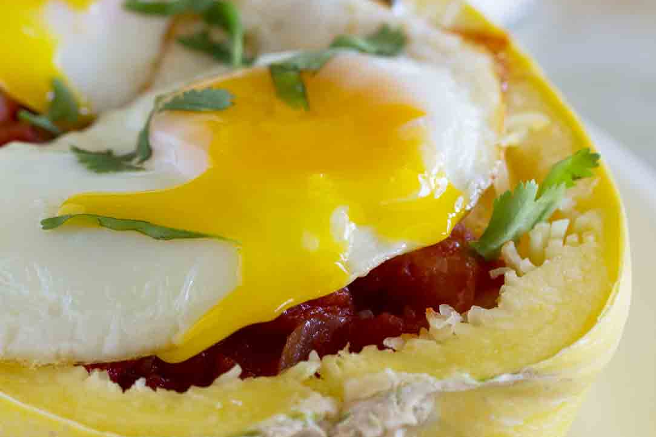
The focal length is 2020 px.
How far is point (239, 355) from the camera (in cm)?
37.2
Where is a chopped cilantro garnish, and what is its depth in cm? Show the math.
Position in the image: (128, 224)
Endpoints: (40, 220), (223, 238)
Span in pixels = sqrt((223 - 40)**2 + (238 - 220)**2) = 184 px
Actual span ~ 3.3 cm
Distance = focal length * actual span / span in pixels = 2020 * 3.3 / 184 = 36.2 cm
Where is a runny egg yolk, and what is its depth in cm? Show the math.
Position in the image: (295, 187)
Endpoints: (66, 213), (429, 138)
Span in pixels = sqrt((429 - 66)**2 + (213 - 138)**2) = 371 px
Actual span ~ 6.8 cm
Distance = focal length * actual span / span in pixels = 2020 * 6.8 / 371 = 37.0 cm
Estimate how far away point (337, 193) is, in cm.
37.0
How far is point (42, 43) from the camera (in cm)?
44.0
